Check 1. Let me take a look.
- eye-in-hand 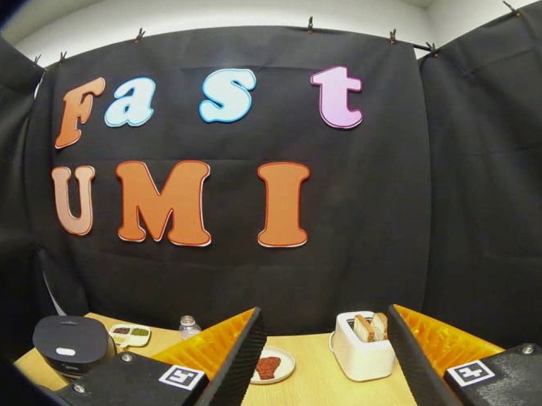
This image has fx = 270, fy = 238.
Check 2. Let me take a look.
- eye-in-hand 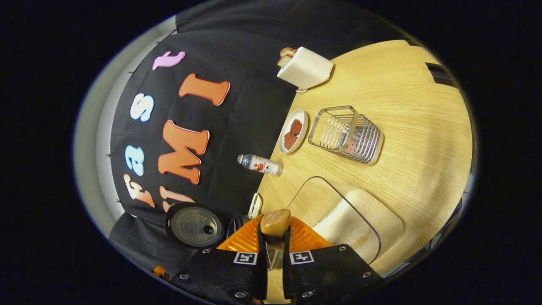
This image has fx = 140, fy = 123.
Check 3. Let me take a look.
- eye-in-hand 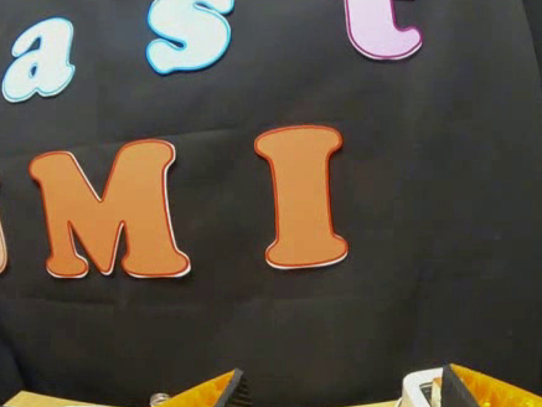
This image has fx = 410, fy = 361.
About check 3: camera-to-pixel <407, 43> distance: 0.732 m
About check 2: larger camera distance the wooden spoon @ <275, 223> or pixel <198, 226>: Pixel <198, 226>
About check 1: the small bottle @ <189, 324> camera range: 0.606 m
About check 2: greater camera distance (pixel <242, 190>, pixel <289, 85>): Pixel <242, 190>
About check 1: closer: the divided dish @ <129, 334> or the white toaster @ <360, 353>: The white toaster
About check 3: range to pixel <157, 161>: 0.783 m
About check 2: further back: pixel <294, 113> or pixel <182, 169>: Pixel <182, 169>
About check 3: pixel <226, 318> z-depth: 0.811 m
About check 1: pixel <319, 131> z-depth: 0.848 m
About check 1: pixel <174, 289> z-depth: 0.855 m
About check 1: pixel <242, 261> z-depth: 0.856 m
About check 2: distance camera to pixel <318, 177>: 0.326 m
